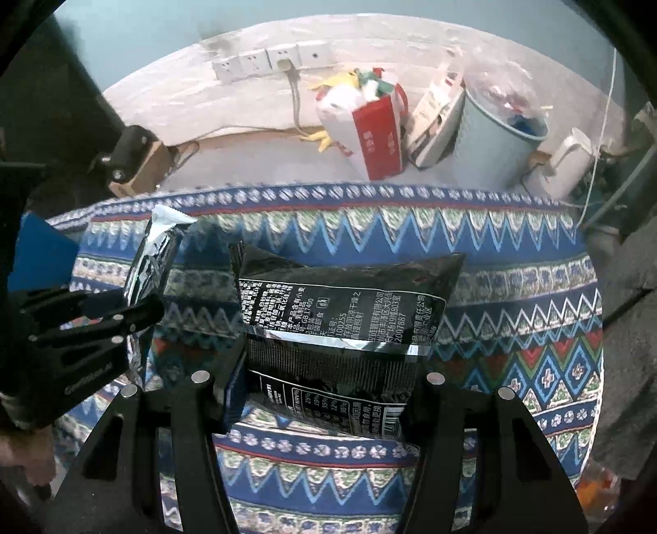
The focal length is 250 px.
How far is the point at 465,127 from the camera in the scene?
0.48 m

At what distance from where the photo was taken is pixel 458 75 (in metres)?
0.41

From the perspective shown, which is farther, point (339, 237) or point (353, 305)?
point (339, 237)

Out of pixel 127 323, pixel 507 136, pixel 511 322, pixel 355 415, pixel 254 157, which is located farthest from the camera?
pixel 254 157

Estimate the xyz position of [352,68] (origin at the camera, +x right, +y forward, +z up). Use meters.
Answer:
(0.094, 0.524, 0.527)

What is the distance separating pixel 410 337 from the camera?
7.3cm

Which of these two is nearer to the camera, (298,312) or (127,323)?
(298,312)

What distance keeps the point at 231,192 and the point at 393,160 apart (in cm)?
52.2

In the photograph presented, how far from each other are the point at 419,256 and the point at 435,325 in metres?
0.12

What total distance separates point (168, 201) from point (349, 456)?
28.8cm

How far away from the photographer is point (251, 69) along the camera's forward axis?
54.4 centimetres

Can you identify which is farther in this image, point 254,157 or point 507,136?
point 254,157

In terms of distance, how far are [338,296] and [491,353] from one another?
0.16 m

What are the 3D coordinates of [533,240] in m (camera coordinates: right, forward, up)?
(0.196, 0.168, 0.023)

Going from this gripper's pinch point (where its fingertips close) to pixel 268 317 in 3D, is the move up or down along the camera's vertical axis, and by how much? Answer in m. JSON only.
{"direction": "up", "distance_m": 0.018}

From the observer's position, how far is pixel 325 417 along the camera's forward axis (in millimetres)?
83

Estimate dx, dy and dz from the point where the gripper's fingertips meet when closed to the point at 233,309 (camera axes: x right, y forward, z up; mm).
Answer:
(-72, 72, 0)

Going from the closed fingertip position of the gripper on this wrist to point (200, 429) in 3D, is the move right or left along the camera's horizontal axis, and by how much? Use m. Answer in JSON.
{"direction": "left", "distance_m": 0.033}

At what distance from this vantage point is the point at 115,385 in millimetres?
177

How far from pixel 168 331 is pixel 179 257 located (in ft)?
0.24

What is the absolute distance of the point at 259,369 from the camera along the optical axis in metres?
0.09

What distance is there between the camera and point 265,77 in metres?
0.57

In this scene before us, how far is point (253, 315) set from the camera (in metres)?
0.09

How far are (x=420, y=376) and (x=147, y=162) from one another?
1021 millimetres

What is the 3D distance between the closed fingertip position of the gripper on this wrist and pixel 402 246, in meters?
0.10

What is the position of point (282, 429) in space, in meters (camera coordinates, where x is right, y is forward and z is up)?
(-0.027, 0.165, -0.126)

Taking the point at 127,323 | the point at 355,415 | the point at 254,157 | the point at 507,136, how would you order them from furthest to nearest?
the point at 254,157 > the point at 507,136 > the point at 127,323 > the point at 355,415
